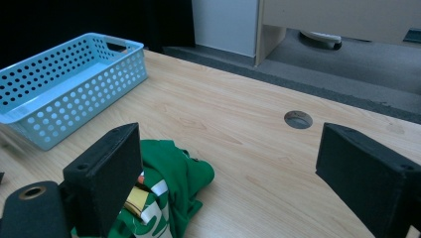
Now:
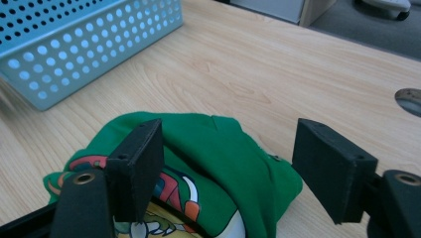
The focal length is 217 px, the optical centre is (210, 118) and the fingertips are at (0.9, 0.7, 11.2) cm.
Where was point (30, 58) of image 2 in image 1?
[41, 115]
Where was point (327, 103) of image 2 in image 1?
[242, 125]
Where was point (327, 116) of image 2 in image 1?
[241, 133]
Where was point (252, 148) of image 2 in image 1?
[178, 154]
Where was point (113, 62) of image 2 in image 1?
[97, 111]
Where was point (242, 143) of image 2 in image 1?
[172, 152]
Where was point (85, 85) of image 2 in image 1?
[77, 129]
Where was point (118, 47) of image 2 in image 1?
[100, 99]
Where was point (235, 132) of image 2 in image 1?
[170, 147]
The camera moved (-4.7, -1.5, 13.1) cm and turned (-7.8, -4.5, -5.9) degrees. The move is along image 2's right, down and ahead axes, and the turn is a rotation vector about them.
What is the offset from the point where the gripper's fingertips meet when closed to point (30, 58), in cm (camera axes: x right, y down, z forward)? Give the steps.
Same point in image 1: (41, 115)
Lens distortion: small
Corrected for the turn = (41, 115) rotated by (7.8, 4.5, 5.9) degrees = (67, 70)
Disparity in x = 67 − 30 = 37 px
Pixels from centre = 67 − 210 = -143 px
Depth = (focal length × move right − pixels from centre × move ahead) / disparity = (217 × (-4.7) − (-143) × 13.1) / 37 = (-1019.9 − (-1873.3)) / 37 = 853.4 / 37 = 23.1 cm
Right of the camera ≈ -19.4 cm
Down from the camera ≈ -6.5 cm
Offset = (right, down, depth) − fingertips = (-19.4, -6.5, 23.1) − (0.9, 0.7, 11.2) = (-20.3, -7.2, 11.9) cm
Would closing now pinch that exact spot? no
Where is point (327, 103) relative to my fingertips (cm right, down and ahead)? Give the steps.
Same point in image 1: (242, 125)
Lens distortion: small
Corrected for the turn = (242, 125) rotated by (7.8, 4.5, 5.9) degrees = (260, 100)
Disparity in x = 260 − 327 = -67 px
Pixels from centre = 260 − 210 = 50 px
Depth = (focal length × move right − pixels from centre × move ahead) / disparity = (217 × (-4.7) − 50 × 13.1) / (-67) = (-1019.9 − 655) / (-67) = -1674.9 / (-67) = 25.0 cm
Right of the camera ≈ 13.6 cm
Down from the camera ≈ -1.8 cm
Offset = (right, down, depth) − fingertips = (13.6, -1.8, 25.0) − (0.9, 0.7, 11.2) = (12.7, -2.5, 13.8) cm
Would closing now pinch that exact spot? no
